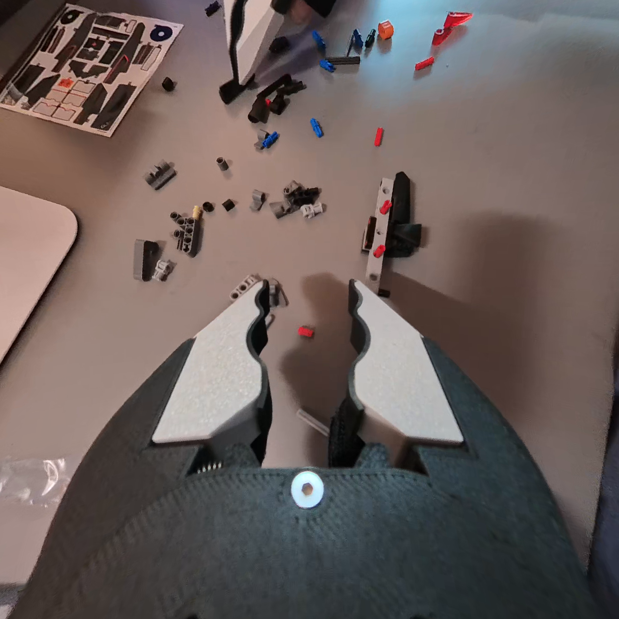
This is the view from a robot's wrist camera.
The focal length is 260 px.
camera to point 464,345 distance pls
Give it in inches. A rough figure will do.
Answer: 7 in
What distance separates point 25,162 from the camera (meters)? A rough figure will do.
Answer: 0.25 m
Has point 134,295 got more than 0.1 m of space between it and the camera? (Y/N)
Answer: Y
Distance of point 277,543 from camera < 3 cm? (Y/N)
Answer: N
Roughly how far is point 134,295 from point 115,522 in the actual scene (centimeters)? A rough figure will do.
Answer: 19 cm
